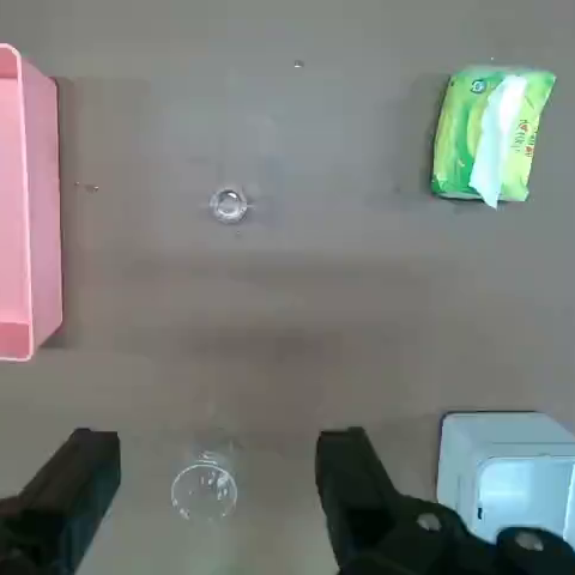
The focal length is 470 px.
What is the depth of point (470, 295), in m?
0.58
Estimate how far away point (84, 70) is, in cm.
53.6
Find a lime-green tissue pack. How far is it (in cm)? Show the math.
Position in the image: (492, 107)
Opposite edges: (474, 198), (505, 67)
Size in the image = √((505 − 474)² + (198 − 67)²) = 135 px
True size ≈ 13.4 cm
Distance = focal length × true size / size in the image = 470 × 13.4 / 135 = 46.7 cm
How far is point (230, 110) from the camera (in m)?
0.54
